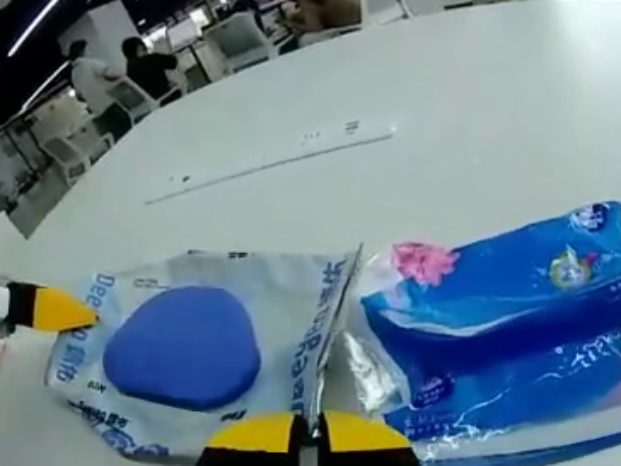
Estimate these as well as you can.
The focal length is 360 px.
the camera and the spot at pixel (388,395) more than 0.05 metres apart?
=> Yes.
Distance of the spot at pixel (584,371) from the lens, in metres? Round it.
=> 0.09
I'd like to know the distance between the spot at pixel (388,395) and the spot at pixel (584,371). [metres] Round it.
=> 0.07
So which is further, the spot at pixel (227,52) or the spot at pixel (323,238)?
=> spot at pixel (227,52)
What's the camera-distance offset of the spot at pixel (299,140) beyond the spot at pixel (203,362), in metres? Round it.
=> 0.19
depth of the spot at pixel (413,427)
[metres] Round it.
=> 0.11
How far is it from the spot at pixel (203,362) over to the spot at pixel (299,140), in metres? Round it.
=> 0.25
